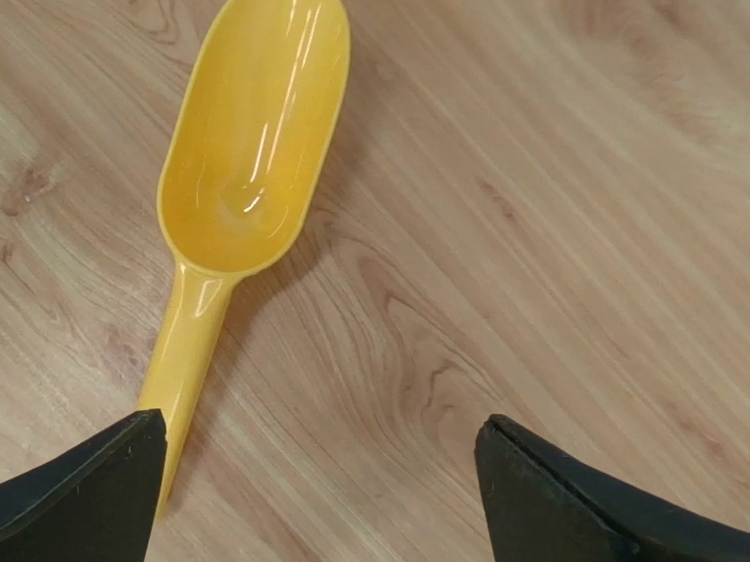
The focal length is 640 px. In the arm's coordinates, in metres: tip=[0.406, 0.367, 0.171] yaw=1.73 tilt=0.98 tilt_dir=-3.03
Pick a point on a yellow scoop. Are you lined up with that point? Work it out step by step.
Yellow scoop: at (253, 134)
Going straight down, the gripper lands at: (302, 421)
Offset right in the image: about -0.020 m
Offset up in the image: about 0.117 m
Image right, in the arm's axes = (cos(yaw), sin(yaw)) = (cos(1.73), sin(1.73)) = (-0.159, 0.987)
Image up, in the arm's axes = (-sin(yaw), cos(yaw)) = (-0.987, -0.159)
Move = offset right * image right + offset up * image up = -0.020 * (-0.159, 0.987) + 0.117 * (-0.987, -0.159) = (-0.112, -0.038) m
New position = tip + move = (0.406, 0.367) + (-0.112, -0.038) = (0.294, 0.329) m
Length of the move = sqrt((-0.112)^2 + (-0.038)^2) = 0.118 m
Lined up (within 0.02 m)? 0.118 >= 0.02, so no
